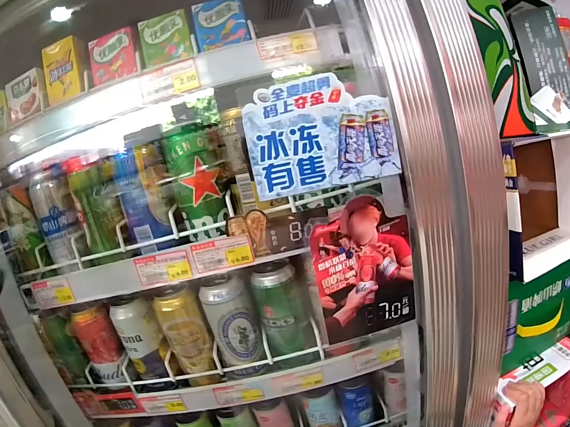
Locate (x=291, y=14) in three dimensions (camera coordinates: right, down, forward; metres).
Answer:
(0.050, -1.318, 1.943)

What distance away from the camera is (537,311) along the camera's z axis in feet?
1.251

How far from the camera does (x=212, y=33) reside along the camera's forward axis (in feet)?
1.202

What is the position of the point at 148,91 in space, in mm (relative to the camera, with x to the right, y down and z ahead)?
(-155, -140, 344)

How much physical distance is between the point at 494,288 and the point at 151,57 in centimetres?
48.7

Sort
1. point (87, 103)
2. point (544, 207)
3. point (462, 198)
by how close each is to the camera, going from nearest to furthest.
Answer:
1. point (462, 198)
2. point (87, 103)
3. point (544, 207)

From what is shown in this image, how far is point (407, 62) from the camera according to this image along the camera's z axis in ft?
0.884

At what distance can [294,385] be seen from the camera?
43.1 centimetres

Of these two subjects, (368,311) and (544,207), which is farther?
(544,207)

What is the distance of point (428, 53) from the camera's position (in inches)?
10.56

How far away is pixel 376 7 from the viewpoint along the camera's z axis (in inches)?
10.10

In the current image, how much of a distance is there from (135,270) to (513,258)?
0.464 m

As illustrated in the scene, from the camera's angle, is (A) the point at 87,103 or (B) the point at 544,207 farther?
(B) the point at 544,207

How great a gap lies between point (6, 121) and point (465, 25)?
0.583 metres

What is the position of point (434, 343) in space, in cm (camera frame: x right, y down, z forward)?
(16.7, 14.3, 32.7)

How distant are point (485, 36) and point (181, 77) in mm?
385

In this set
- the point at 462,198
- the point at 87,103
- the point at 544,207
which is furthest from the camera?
the point at 544,207

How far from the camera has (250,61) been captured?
34.7cm

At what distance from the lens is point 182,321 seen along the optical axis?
16.87 inches

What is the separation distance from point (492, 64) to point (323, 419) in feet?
1.922

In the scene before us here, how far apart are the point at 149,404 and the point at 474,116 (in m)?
0.555

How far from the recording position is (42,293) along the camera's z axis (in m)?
0.367
